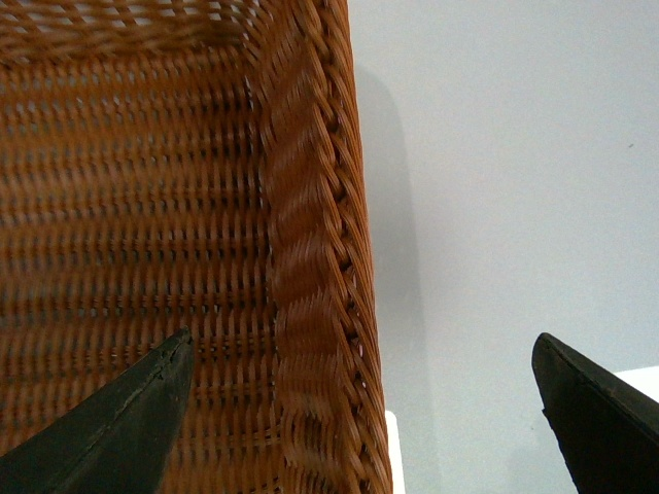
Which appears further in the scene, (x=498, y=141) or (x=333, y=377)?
(x=498, y=141)

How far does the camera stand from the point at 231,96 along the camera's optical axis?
181 millimetres

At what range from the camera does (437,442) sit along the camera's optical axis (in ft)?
0.573

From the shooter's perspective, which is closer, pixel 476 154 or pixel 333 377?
pixel 333 377

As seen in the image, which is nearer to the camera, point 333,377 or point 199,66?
point 333,377

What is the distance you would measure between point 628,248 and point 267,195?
17.3 cm

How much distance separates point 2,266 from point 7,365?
0.040 metres

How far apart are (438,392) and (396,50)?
6.32 inches

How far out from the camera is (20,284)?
0.540 feet

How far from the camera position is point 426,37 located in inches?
7.85

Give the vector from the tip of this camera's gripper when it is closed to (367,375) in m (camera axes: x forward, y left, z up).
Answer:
(0.008, -0.002, -0.010)

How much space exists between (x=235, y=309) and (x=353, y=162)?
8.3 cm

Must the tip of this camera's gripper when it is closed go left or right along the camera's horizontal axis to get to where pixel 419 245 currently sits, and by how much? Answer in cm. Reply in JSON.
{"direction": "right", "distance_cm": 3.3}

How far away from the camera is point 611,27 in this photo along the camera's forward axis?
20.8 cm

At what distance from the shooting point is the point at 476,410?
0.179 metres

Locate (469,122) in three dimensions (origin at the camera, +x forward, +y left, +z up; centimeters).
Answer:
(19.7, -6.7, 6.2)

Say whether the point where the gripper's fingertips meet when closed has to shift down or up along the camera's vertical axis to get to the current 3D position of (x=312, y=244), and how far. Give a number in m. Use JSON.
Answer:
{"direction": "up", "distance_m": 0.025}

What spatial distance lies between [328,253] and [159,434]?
5.9cm

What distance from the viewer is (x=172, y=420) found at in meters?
0.088

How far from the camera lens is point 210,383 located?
164 millimetres

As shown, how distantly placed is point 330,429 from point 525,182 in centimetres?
15.0

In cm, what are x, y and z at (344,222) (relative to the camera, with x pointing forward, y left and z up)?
(11.6, -0.4, 0.8)

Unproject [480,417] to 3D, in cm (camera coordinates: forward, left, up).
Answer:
(17.9, -6.6, -7.3)

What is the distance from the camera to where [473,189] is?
0.636ft

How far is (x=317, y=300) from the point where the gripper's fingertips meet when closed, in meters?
0.025
